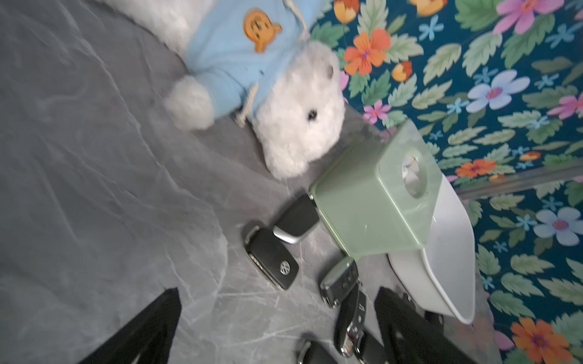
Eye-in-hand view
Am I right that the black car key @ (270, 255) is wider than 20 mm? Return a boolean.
True
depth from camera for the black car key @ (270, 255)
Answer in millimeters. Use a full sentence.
In camera coordinates, the black car key @ (270, 255) has a depth of 212 mm.
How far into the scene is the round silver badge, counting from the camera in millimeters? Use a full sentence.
In this image, the depth of the round silver badge is roughly 215 mm.
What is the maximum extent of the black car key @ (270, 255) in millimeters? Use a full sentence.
The longest measurement of the black car key @ (270, 255) is around 66 mm.
